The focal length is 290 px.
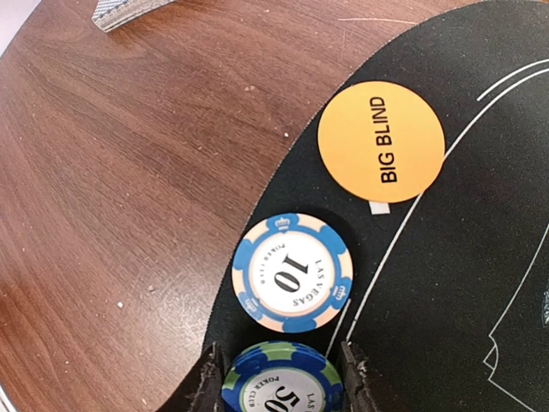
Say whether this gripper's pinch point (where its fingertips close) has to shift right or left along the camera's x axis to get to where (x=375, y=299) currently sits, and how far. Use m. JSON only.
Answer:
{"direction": "right", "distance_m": 0.032}

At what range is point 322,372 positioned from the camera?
0.077 m

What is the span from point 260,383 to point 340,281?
0.135 ft

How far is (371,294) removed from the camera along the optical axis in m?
0.096

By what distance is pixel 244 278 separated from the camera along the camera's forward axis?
0.310ft

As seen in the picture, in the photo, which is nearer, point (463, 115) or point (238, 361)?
point (238, 361)

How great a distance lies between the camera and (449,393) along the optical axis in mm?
83

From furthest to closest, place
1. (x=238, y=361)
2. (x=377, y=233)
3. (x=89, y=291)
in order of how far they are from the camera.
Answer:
1. (x=89, y=291)
2. (x=377, y=233)
3. (x=238, y=361)

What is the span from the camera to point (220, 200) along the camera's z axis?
0.114 m

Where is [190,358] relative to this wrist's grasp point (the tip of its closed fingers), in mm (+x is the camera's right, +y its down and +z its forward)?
(-38, 9, 13)

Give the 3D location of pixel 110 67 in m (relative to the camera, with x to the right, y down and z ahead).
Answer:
(-0.102, -0.082, 0.142)

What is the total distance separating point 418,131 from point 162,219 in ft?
0.358

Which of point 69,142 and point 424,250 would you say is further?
point 69,142

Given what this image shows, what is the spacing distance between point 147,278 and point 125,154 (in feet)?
0.199

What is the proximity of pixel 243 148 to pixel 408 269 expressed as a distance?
0.079m

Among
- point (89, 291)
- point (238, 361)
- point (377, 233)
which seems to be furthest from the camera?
point (89, 291)

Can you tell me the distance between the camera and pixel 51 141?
0.142 meters

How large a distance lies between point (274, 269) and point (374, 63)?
9.4 centimetres

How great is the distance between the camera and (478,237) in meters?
0.092

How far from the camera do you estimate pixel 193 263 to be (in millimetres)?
112

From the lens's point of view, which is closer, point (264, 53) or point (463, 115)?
point (463, 115)

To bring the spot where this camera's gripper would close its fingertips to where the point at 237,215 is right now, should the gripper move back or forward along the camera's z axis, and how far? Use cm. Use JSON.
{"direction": "forward", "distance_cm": 2.0}

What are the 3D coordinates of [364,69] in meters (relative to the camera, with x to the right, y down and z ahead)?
(0.036, -0.057, 0.111)

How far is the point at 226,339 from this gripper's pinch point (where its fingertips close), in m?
0.024

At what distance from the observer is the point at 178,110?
0.412 ft

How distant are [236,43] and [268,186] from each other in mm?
76

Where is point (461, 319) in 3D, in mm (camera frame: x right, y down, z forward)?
(68, 43, 88)
